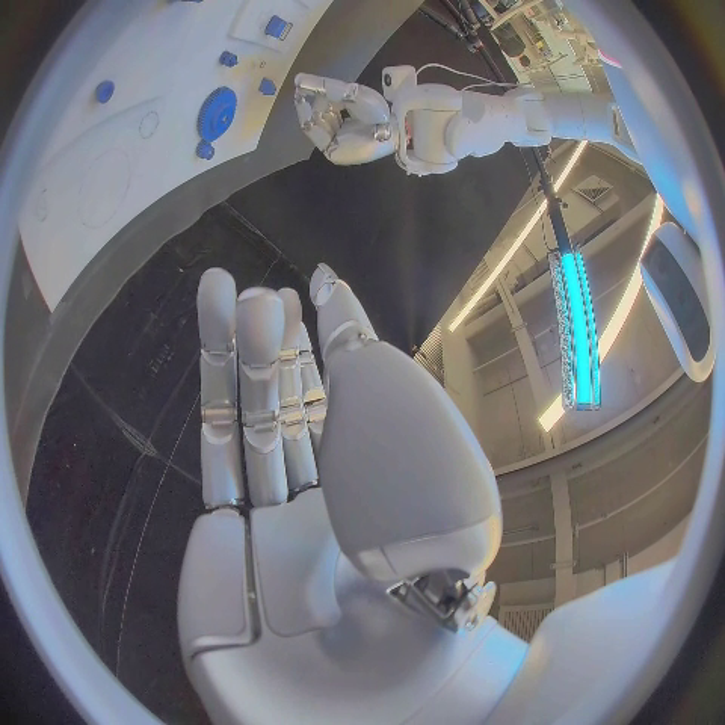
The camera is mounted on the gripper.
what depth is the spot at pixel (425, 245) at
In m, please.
1.103 metres
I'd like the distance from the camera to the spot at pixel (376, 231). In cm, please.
103.3 centimetres
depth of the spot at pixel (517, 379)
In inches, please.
86.5 inches
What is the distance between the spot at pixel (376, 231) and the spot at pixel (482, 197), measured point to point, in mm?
706 millimetres
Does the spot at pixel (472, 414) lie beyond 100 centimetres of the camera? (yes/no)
yes
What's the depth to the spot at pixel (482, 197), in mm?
951 millimetres
